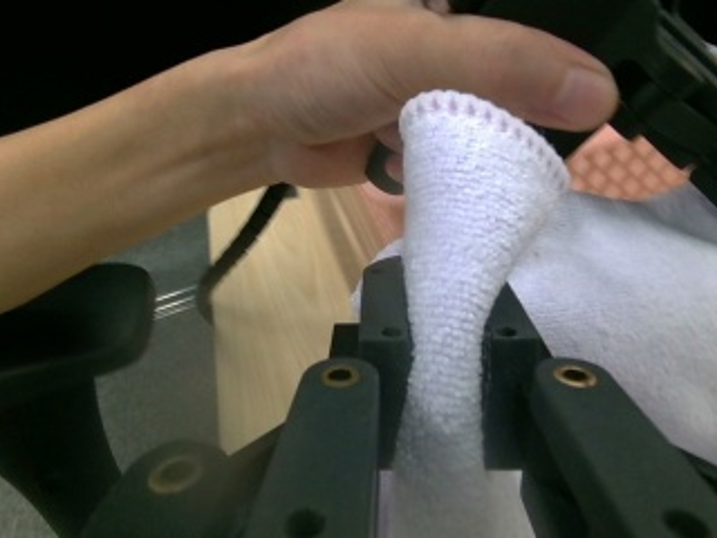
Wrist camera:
the spot at 375,234 distance from lens: 39.2 cm
the spot at 86,169 depth (from camera): 18.9 cm
the spot at 169,113 / the spot at 469,323 distance: 14.1 cm
true distance the spot at 104,167 to the spot at 375,234: 23.1 cm
